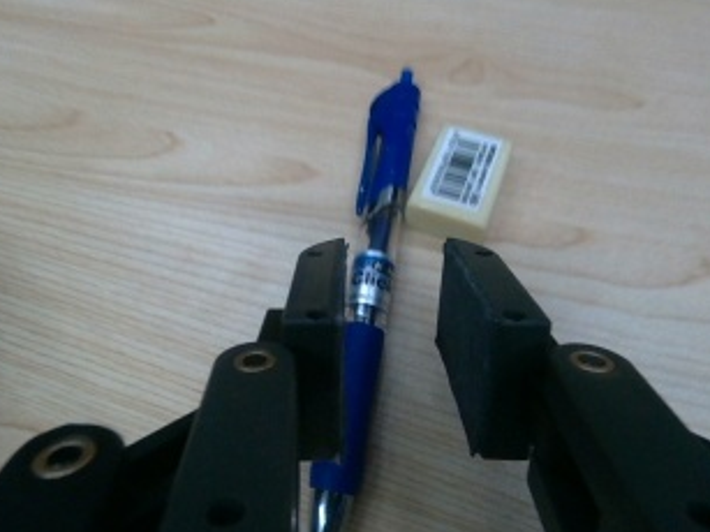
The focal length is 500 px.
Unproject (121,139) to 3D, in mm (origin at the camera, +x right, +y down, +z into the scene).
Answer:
(-82, -44, 173)

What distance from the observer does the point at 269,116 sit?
6.84 inches

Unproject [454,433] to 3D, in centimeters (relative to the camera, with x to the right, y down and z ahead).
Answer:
(2.4, 4.0, 12.1)

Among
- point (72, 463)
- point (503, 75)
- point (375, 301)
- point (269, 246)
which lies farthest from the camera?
point (503, 75)

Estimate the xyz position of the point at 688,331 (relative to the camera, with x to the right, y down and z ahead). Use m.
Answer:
(0.085, 0.017, 0.130)

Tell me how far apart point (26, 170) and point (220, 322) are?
0.312ft

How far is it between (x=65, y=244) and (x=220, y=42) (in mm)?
98

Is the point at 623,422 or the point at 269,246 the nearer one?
the point at 623,422

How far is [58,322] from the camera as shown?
0.14m

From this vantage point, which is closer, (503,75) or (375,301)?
(375,301)

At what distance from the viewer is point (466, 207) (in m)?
0.14

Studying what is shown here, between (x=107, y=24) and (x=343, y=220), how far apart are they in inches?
5.61

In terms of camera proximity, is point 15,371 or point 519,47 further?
point 519,47

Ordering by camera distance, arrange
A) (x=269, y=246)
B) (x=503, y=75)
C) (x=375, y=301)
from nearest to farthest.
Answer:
(x=375, y=301) → (x=269, y=246) → (x=503, y=75)

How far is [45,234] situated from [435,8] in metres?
0.17

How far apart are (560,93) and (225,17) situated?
0.440 feet

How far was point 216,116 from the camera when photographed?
17.6 centimetres

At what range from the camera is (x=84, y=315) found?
14.1 centimetres

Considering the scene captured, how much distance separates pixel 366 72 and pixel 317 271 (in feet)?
0.38

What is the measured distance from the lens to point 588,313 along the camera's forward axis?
0.13 metres

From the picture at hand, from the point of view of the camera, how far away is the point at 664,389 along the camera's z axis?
0.406 ft

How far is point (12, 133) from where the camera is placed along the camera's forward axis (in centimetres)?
17.7

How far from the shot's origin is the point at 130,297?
0.469ft
